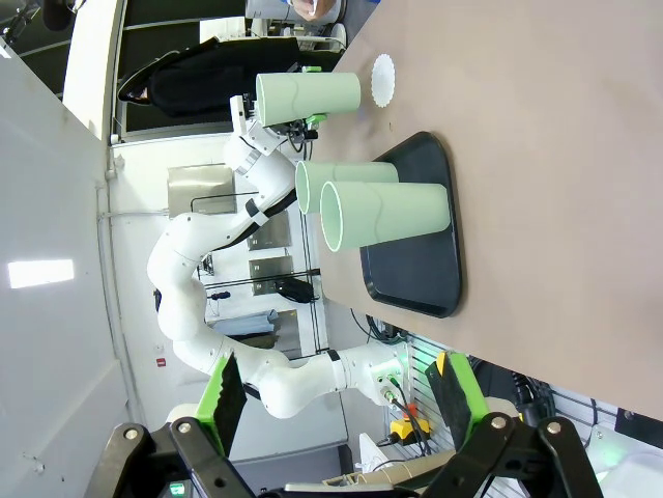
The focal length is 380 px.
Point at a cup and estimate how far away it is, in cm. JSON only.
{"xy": [363, 213], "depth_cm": 42.8}
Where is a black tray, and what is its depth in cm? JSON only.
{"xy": [410, 274], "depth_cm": 61.1}
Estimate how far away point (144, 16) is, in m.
3.578
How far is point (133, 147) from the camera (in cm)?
389.2
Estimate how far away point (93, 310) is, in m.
3.142
